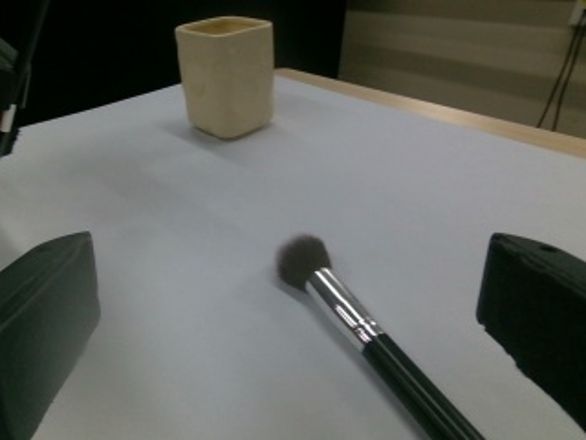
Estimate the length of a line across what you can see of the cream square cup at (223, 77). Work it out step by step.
True span ≈ 9.6 cm
Edges: (182, 80), (272, 75)
Span in the image = sqrt((272 - 182)^2 + (80 - 75)^2) = 90 px
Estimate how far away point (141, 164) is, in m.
0.40
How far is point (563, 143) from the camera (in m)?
0.42
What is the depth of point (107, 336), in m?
0.23
